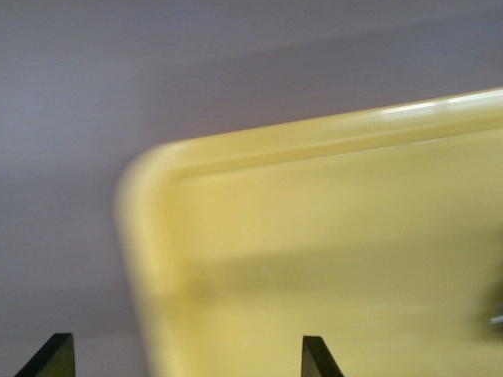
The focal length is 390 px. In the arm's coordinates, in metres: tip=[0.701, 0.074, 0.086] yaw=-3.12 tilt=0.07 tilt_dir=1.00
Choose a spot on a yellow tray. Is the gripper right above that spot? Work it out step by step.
Yellow tray: pixel (360, 229)
Going straight down, the gripper lands at: (204, 273)
Error right in the image ≈ 0.098 m
Error up in the image ≈ 0.029 m
Image right, in the arm's axes = (cos(yaw), sin(yaw)) = (cos(-3.12), sin(-3.12)) = (-1.000, -0.022)
Image up, in the arm's axes = (-sin(yaw), cos(yaw)) = (0.022, -1.000)
Move = error right × image right + error up × image up = 0.098 × (-1.000, -0.022) + 0.029 × (0.022, -1.000) = (-0.097, -0.031) m
Target = tip + move = (0.701, 0.074) + (-0.097, -0.031) = (0.604, 0.043) m
Distance to move = √((-0.097)² + (-0.031)²) = 0.102 m
Lined up (within 0.02 m)? 0.102 ≥ 0.02, so no
